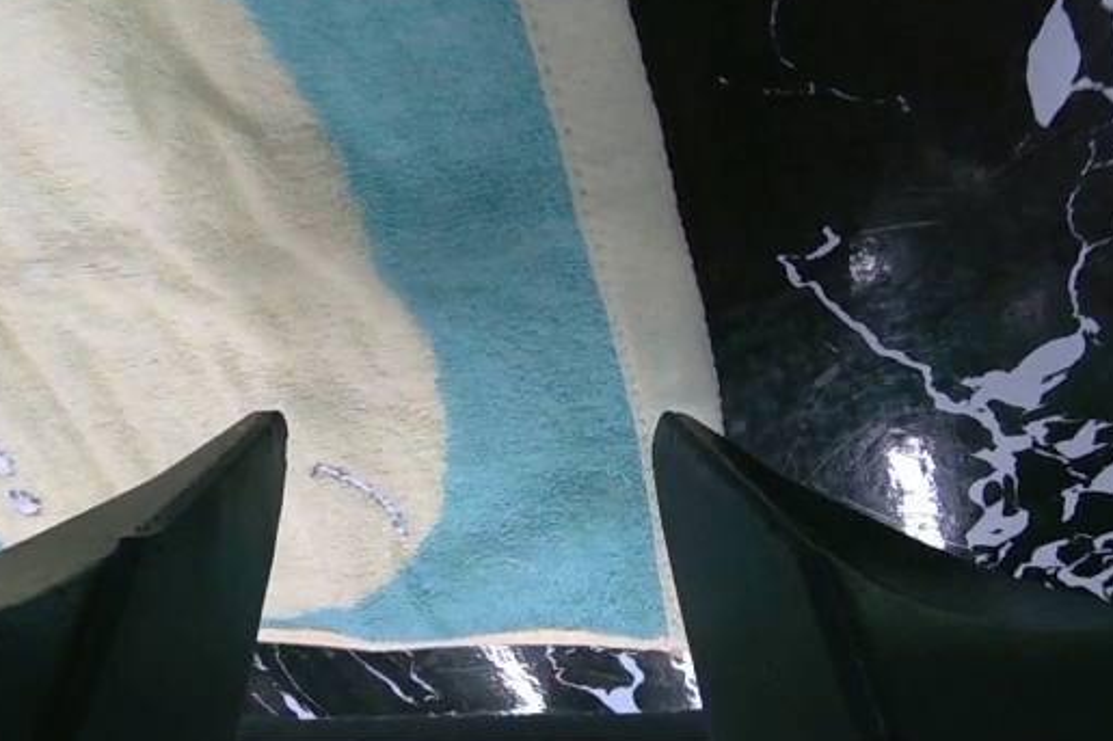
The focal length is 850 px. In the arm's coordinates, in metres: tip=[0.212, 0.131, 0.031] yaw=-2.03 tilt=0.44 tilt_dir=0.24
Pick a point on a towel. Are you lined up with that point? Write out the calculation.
Towel: at (197, 111)
Spot straight below the gripper: (506, 357)
Gap right in the image ≈ -0.061 m
Gap up in the image ≈ 0.046 m
Image right, in the arm's axes = (cos(yaw), sin(yaw)) = (cos(-2.03), sin(-2.03)) = (-0.443, -0.896)
Image up, in the arm's axes = (-sin(yaw), cos(yaw)) = (0.896, -0.443)
Move = gap right × image right + gap up × image up = -0.061 × (-0.443, -0.896) + 0.046 × (0.896, -0.443) = (0.068, 0.034) m
Goal = tip + move = (0.212, 0.131) + (0.068, 0.034) = (0.280, 0.165) m
Distance to move = √(0.068² + 0.034²) = 0.076 m
Lined up (within 0.02 m)? 0.076 ≥ 0.02, so no
